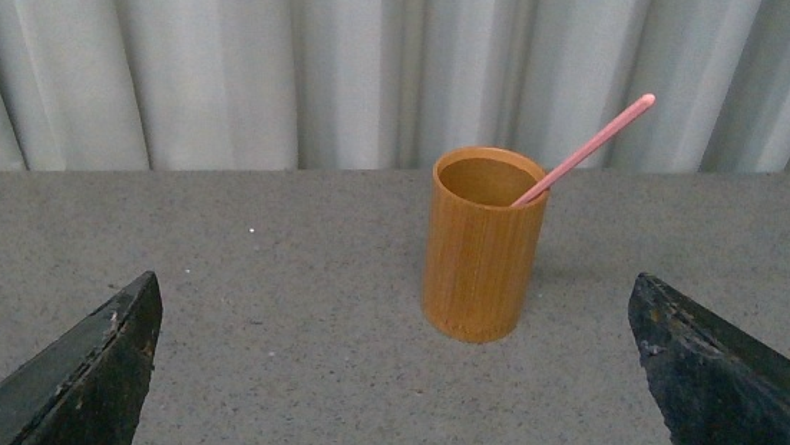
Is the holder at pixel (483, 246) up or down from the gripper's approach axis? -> Shift down.
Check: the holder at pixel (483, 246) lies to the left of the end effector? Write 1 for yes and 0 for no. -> 0
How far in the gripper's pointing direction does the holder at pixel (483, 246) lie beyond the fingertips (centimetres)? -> Close to 23.0 centimetres.
